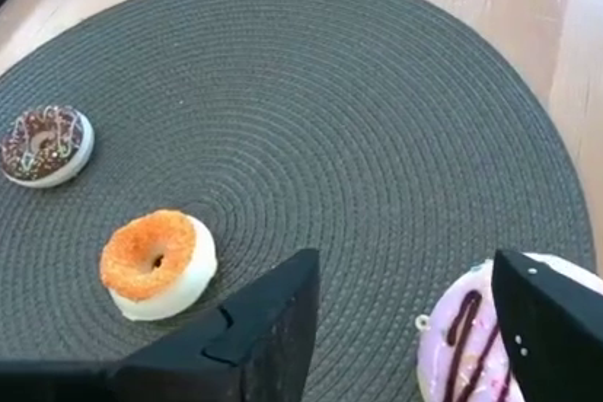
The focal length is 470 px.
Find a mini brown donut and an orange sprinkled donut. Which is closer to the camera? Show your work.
Mini brown donut: pixel (47, 143), depth ~ 25.3 cm
Orange sprinkled donut: pixel (156, 257), depth ~ 21.0 cm
Compare the depths: 21.0 < 25.3
Answer: orange sprinkled donut
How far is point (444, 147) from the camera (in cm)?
23.8
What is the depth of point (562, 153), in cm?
22.8
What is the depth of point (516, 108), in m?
0.244
